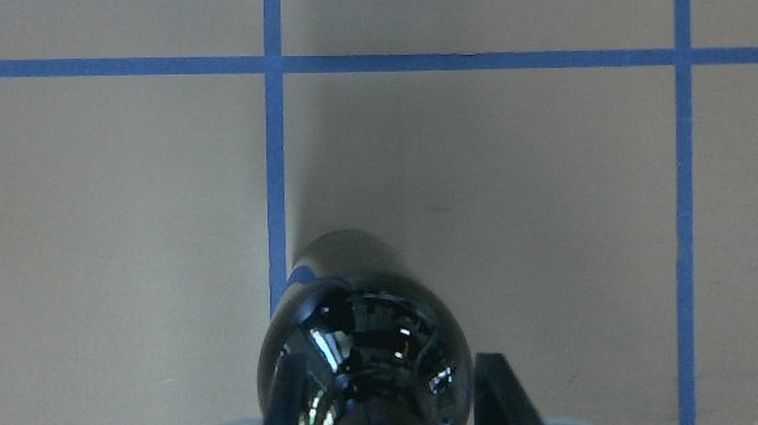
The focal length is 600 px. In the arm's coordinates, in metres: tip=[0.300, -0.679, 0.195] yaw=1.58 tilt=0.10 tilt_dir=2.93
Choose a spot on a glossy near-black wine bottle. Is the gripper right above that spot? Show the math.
Glossy near-black wine bottle: at (359, 348)
Spot straight below the gripper: (390, 389)
Gap right in the picture ≈ -0.008 m
Gap up in the picture ≈ 0.006 m
Picture right, in the arm's axes = (cos(yaw), sin(yaw)) = (cos(1.58), sin(1.58)) = (-0.009, 1.000)
Picture up, in the arm's axes = (-sin(yaw), cos(yaw)) = (-1.000, -0.009)
Move = gap right × picture right + gap up × picture up = -0.008 × (-0.009, 1.000) + 0.006 × (-1.000, -0.009) = (-0.006, -0.008) m
Goal = tip + move = (0.300, -0.679) + (-0.006, -0.008) = (0.294, -0.687) m
Distance to move = √((-0.006)² + (-0.008)²) = 0.010 m
Lined up (within 0.02 m)? 0.010 < 0.02, so yes
